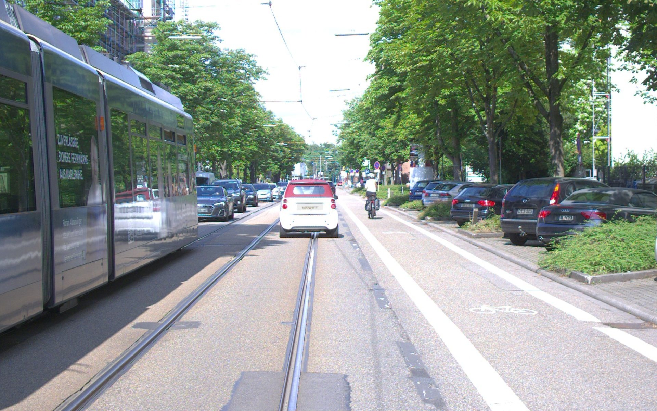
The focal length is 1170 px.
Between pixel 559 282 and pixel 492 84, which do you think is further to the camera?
pixel 492 84

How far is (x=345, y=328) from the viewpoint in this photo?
12.1m

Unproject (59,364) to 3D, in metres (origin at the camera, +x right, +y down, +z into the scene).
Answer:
(-2.24, 1.36, 9.86)

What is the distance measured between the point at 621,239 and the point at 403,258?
5259mm

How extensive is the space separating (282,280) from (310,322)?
5.04 metres

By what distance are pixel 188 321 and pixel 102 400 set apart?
455 centimetres

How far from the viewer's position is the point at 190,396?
27.3ft

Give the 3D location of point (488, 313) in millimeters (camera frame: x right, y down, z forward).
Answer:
(1919, 1316, 13875)

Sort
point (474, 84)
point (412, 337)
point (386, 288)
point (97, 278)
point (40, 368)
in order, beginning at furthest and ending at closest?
point (474, 84), point (386, 288), point (97, 278), point (412, 337), point (40, 368)

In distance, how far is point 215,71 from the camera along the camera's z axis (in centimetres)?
7219

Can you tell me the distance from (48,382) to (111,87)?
22.2 ft

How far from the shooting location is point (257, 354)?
10299 millimetres

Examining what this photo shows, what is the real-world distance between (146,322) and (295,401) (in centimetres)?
477

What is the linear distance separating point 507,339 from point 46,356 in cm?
447

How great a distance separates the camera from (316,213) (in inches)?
1200

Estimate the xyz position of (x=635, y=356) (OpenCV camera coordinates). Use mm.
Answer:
(2831, 1415, 10746)

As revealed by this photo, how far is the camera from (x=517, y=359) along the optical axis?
1030cm

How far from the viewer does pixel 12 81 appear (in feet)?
33.2

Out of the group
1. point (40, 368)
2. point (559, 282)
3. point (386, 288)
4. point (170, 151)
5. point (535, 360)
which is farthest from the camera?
point (170, 151)

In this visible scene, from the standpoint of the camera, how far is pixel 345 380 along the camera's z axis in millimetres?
9013

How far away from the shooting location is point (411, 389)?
8.70 meters

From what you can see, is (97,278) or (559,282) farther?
(559,282)

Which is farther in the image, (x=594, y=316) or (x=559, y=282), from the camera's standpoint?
(x=559, y=282)
